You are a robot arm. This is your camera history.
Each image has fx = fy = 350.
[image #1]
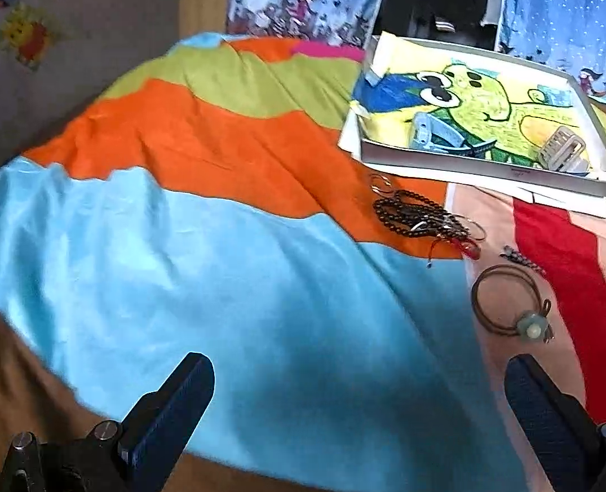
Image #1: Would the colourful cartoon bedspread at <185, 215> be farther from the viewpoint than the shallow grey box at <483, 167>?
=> no
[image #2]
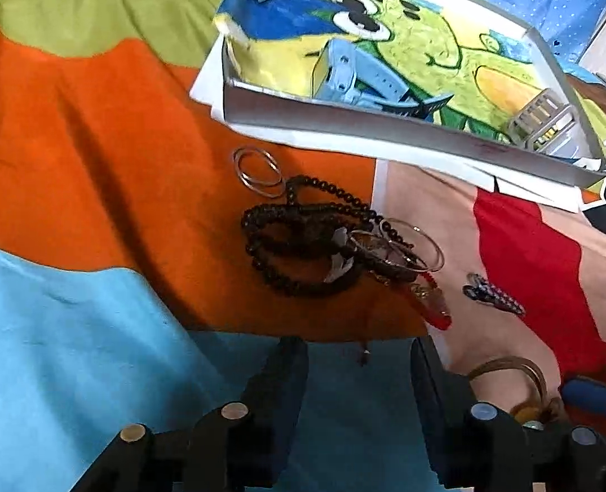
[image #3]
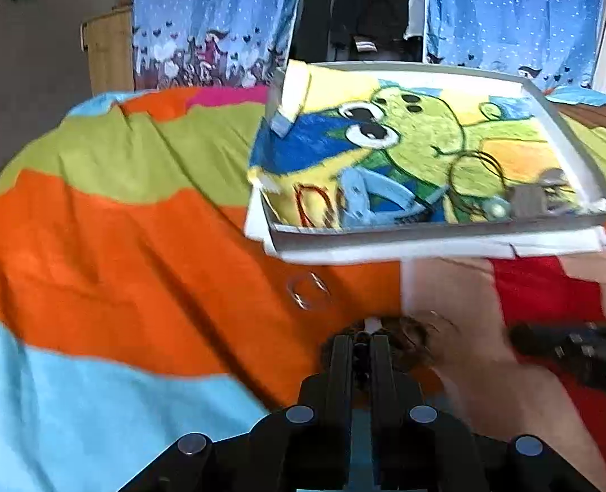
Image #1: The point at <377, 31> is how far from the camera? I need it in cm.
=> 104.3 centimeters
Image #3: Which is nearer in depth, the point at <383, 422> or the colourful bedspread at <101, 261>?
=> the point at <383, 422>
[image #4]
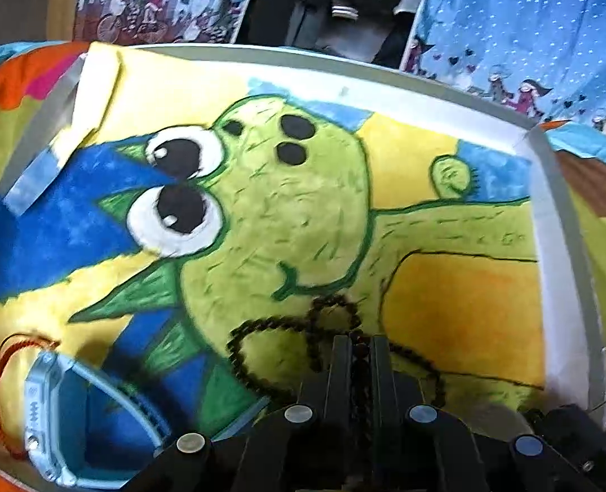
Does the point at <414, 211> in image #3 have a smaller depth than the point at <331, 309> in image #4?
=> no
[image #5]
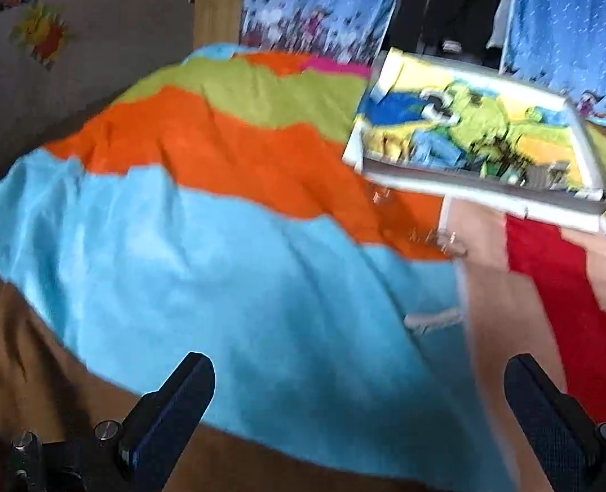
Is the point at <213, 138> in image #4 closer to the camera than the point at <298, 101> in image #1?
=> yes
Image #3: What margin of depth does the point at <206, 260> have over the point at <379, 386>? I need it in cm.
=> 17.5 centimeters
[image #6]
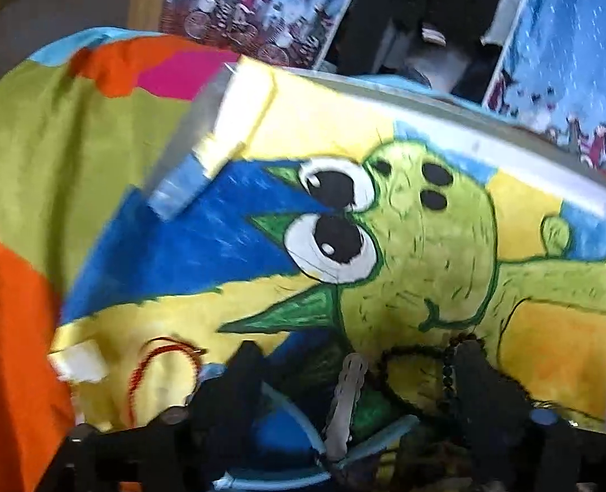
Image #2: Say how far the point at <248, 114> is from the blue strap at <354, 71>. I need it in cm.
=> 6.6 centimeters
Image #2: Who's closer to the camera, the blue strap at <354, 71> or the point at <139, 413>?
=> the point at <139, 413>
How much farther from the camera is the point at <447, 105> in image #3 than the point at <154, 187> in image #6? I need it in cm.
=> 19.4 centimeters
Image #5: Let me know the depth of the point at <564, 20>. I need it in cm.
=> 73.8 centimeters
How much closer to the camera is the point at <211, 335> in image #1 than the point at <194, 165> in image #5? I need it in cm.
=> 15.7 centimeters
